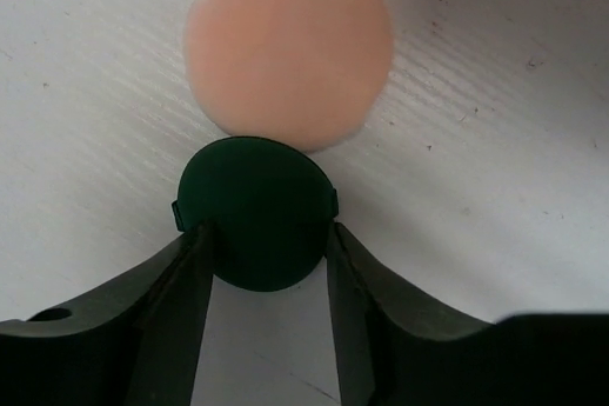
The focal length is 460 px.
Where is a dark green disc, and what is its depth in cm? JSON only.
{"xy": [254, 213], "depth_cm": 14.1}
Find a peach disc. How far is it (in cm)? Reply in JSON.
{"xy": [289, 44], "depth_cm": 13.5}
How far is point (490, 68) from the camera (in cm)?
13.5
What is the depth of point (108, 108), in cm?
14.6
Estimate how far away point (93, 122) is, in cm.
14.7
